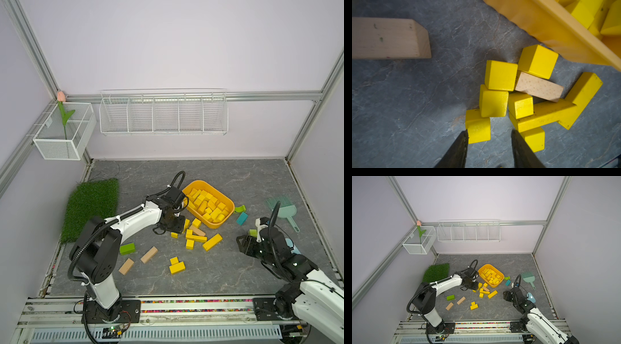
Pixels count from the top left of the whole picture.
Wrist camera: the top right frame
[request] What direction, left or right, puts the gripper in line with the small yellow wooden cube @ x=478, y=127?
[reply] Left
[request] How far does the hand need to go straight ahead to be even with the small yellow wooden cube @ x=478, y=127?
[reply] Approximately 1.5 cm
